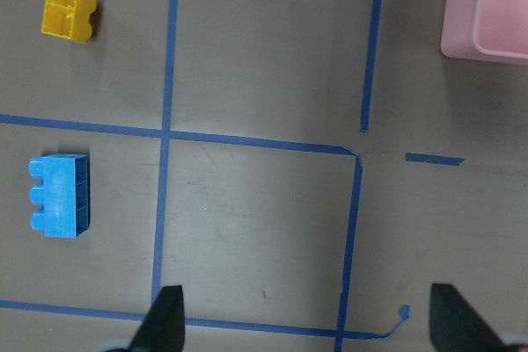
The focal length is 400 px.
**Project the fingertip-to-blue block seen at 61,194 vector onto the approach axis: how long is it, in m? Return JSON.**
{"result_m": 0.301}

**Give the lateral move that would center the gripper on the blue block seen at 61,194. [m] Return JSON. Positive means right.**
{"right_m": -0.264}

